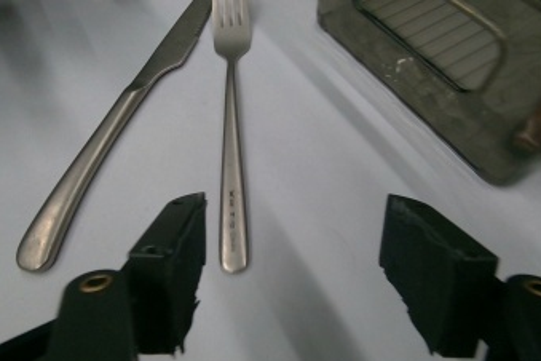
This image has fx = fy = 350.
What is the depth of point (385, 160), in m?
0.170
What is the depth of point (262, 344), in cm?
13.8
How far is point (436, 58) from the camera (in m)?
0.151
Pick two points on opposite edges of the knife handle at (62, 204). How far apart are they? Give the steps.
True span ~ 10.9 cm
Opposite edges: (27, 269), (127, 87)
Span in the image = sqrt((127 - 27)**2 + (269 - 87)**2) = 208 px
